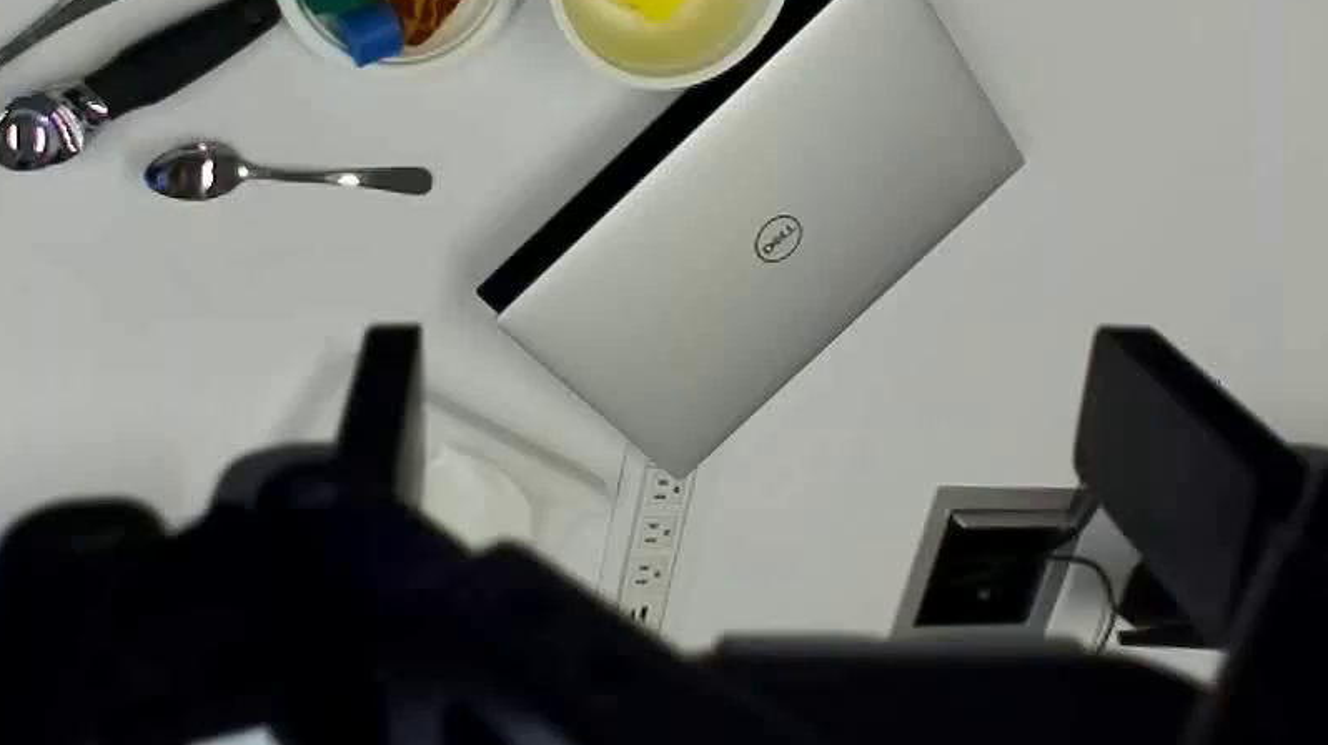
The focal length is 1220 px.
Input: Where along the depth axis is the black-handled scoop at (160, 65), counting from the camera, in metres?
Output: 0.697 m
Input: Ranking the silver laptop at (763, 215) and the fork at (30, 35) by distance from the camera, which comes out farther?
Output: the silver laptop
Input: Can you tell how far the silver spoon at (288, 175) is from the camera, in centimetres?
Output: 77.2 cm
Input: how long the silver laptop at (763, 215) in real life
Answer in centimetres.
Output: 34.0 cm
